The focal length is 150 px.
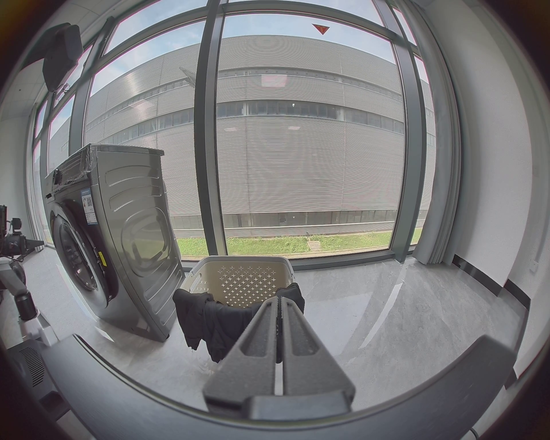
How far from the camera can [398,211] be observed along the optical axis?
40.90 inches

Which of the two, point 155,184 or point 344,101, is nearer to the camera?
point 155,184

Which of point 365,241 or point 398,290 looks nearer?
point 398,290

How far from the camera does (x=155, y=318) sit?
44.6 centimetres

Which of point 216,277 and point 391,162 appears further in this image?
point 391,162

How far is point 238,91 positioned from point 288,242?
1.05m

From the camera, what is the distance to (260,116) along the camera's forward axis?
0.78 metres

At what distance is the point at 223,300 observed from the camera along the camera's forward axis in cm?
66.4

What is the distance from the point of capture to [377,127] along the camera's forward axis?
824 millimetres

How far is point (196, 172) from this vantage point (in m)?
0.72

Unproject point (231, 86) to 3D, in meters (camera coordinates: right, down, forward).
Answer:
(-0.269, -0.818, 0.692)

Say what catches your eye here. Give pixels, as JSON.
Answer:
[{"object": "tall window", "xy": [308, 143]}]

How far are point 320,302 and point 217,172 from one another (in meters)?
0.98

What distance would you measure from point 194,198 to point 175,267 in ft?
1.49

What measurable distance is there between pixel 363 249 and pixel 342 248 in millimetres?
215

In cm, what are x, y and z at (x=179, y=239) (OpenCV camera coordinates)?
(-72.7, 14.8, 99.9)

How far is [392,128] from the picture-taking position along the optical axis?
823 millimetres

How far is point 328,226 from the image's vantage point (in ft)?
3.44
